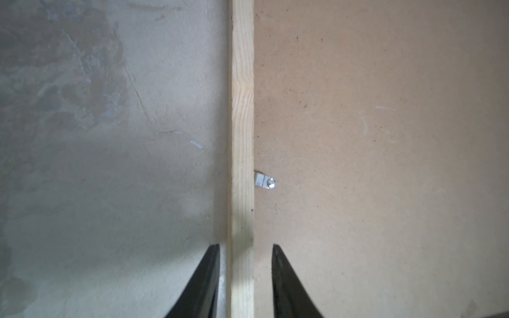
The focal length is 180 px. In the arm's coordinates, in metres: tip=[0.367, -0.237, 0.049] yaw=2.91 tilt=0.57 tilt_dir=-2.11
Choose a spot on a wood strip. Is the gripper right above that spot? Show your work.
Wood strip: pixel (241, 202)
Going straight down, the gripper lands at: (240, 247)
Offset right in the image: about 0.001 m
Offset up in the image: about 0.024 m
Image right, in the arm's axes = (cos(yaw), sin(yaw)) = (cos(2.91), sin(2.91)) = (-0.973, 0.230)
Image up, in the arm's axes = (-sin(yaw), cos(yaw)) = (-0.230, -0.973)
Move = offset right * image right + offset up * image up = 0.001 * (-0.973, 0.230) + 0.024 * (-0.230, -0.973) = (-0.006, -0.023) m
New position = tip + move = (0.367, -0.237) + (-0.006, -0.023) = (0.361, -0.260) m
Length of the move = sqrt((-0.006)^2 + (-0.023)^2) = 0.024 m
Lined up (within 0.02 m)? 0.024 >= 0.02, so no
